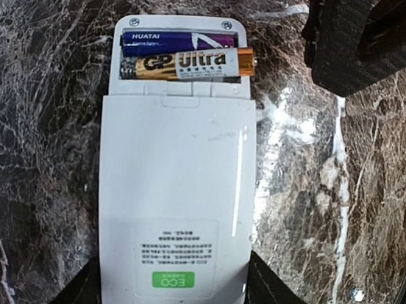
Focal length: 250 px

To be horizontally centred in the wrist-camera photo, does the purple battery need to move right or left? right
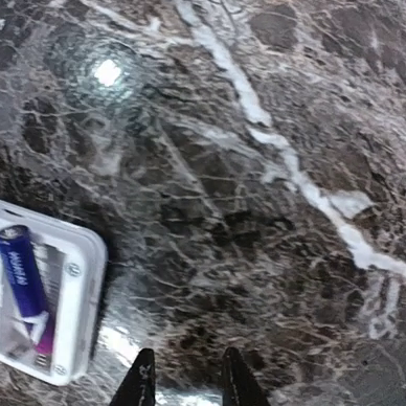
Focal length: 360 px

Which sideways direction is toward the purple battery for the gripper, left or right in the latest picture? left
